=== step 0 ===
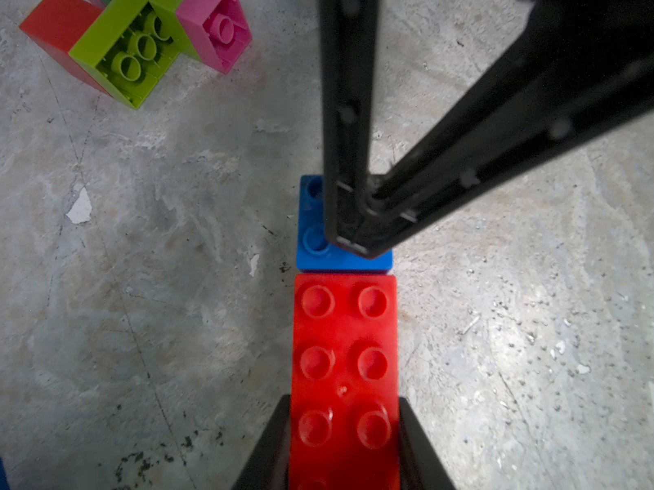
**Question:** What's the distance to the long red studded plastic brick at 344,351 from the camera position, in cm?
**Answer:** 8 cm

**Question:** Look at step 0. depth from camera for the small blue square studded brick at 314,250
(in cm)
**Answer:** 9 cm

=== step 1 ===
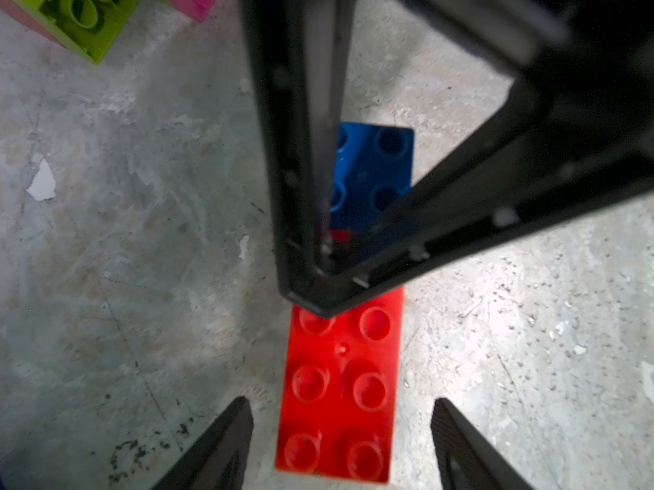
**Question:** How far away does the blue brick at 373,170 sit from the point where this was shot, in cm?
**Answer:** 8 cm

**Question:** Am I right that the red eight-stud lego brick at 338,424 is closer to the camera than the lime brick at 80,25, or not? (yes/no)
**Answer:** yes

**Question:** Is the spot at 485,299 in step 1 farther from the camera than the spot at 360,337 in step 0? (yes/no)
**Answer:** yes

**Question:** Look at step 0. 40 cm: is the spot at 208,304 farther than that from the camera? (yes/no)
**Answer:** no

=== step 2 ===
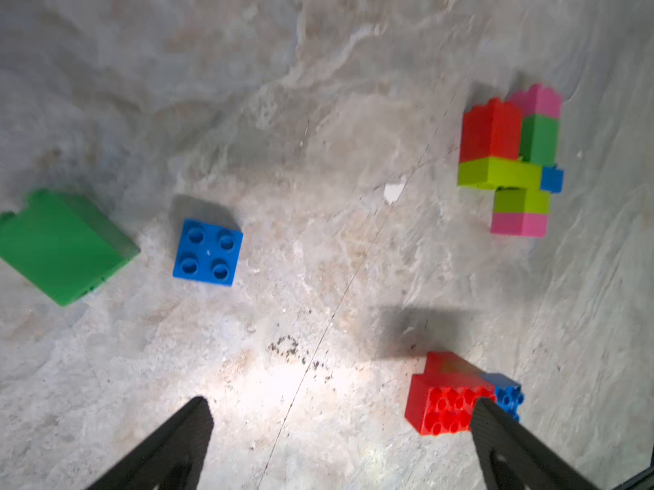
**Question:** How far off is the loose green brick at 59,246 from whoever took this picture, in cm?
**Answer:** 13 cm

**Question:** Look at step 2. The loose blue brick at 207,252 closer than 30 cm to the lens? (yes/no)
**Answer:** yes

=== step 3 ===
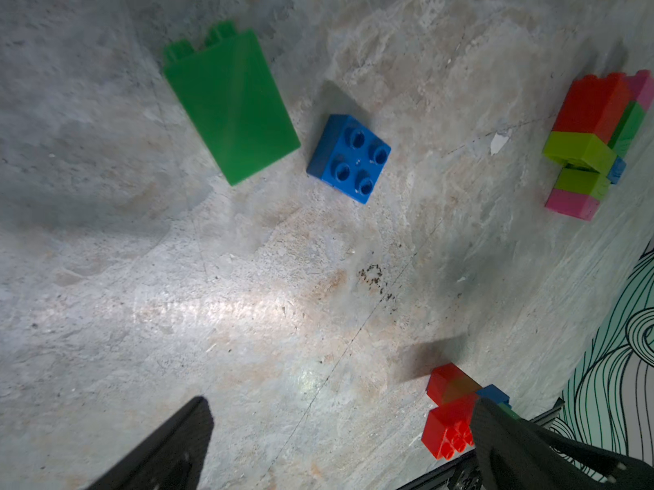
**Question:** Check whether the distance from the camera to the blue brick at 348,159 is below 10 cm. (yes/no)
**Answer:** no

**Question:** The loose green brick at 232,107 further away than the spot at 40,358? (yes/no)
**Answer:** no

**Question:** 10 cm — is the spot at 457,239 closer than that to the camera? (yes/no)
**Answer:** no

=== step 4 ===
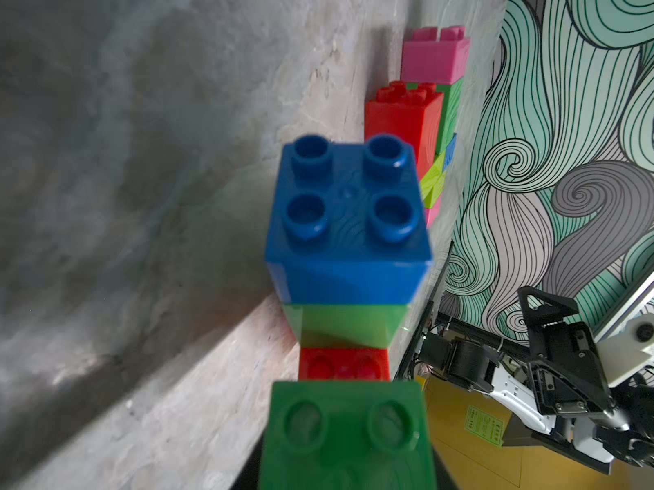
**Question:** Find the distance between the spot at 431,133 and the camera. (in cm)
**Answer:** 15 cm

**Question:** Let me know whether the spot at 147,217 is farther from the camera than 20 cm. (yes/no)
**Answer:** no

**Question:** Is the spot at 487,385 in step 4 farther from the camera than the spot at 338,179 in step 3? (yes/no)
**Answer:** yes

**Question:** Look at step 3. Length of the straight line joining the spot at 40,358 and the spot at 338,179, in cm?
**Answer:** 15 cm

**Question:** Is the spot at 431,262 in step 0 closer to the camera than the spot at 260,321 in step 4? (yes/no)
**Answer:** no

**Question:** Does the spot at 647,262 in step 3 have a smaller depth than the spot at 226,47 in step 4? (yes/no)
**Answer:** no

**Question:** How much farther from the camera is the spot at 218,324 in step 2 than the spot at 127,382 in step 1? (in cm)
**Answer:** 5 cm

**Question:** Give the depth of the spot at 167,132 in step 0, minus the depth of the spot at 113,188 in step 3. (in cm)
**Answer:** 6 cm

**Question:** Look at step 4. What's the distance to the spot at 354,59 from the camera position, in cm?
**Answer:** 12 cm

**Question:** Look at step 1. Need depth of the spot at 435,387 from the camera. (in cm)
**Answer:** 13 cm

